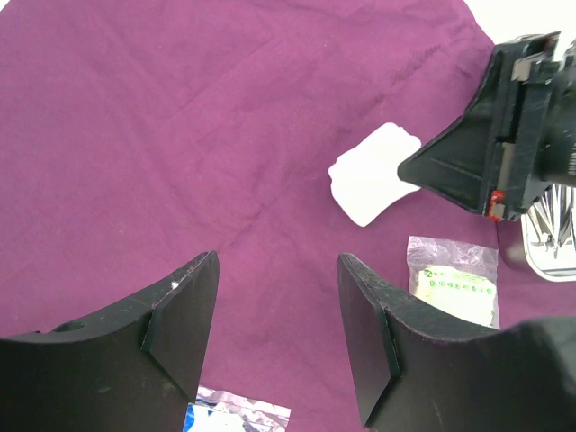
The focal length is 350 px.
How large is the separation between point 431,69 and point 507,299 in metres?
0.242

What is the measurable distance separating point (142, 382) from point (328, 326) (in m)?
0.265

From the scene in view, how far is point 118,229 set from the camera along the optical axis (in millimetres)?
315

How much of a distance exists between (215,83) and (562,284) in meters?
0.401

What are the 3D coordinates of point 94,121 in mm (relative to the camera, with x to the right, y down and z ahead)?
(-182, -92, 323)

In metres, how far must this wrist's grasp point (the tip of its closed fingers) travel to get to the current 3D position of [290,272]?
0.179

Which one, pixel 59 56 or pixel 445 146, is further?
pixel 59 56

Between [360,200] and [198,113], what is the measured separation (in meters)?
0.176

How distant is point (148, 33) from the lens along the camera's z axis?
1.103ft

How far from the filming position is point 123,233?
0.315 meters

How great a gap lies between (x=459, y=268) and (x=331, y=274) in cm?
12.4

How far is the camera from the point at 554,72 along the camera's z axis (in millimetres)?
163

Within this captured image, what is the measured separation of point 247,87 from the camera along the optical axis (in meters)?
0.340

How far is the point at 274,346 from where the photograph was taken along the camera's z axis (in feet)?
1.041

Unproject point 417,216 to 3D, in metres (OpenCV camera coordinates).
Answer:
(0.124, -0.005, 0.344)

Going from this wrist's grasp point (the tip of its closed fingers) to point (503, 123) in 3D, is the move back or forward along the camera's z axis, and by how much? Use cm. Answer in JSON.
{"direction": "forward", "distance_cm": 4.3}

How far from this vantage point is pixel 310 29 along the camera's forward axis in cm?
35.2

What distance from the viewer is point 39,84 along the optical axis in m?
0.321

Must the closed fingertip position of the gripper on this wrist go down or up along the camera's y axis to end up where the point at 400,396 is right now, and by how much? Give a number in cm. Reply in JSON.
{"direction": "down", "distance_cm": 1.8}

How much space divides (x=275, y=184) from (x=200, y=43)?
157 millimetres

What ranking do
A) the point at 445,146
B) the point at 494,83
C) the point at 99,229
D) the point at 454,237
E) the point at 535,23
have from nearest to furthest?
the point at 494,83 < the point at 445,146 < the point at 99,229 < the point at 454,237 < the point at 535,23

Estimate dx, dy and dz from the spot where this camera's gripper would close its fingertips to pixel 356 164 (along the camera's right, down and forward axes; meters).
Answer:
(0.058, -0.061, 0.129)

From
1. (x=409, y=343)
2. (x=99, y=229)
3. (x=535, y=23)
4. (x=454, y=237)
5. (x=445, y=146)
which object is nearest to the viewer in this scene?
(x=409, y=343)

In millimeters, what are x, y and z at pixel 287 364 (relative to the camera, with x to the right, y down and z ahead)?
(-3, 129, 317)

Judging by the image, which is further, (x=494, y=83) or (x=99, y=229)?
(x=99, y=229)

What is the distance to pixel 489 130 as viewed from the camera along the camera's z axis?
21.1 cm
